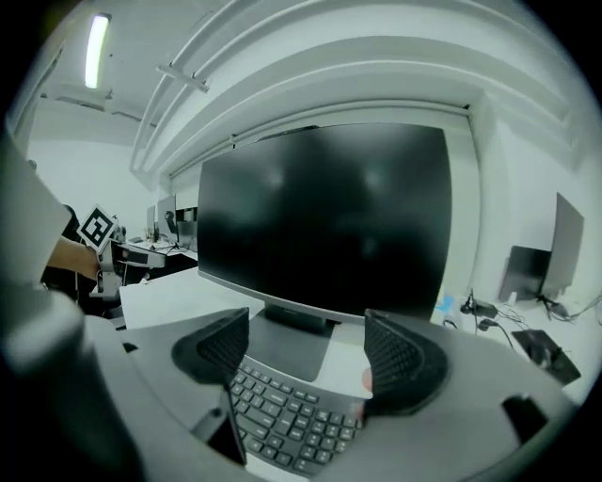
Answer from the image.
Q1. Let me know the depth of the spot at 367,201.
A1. 19.0 cm

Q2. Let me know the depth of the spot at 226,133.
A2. 100.8 cm

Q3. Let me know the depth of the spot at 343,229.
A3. 20.5 cm

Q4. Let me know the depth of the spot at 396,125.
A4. 16.1 cm

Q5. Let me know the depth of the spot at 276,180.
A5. 24.0 cm

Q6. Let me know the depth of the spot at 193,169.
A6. 147.4 cm

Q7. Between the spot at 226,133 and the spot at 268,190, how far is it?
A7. 130.5 cm

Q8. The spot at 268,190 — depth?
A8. 24.7 cm

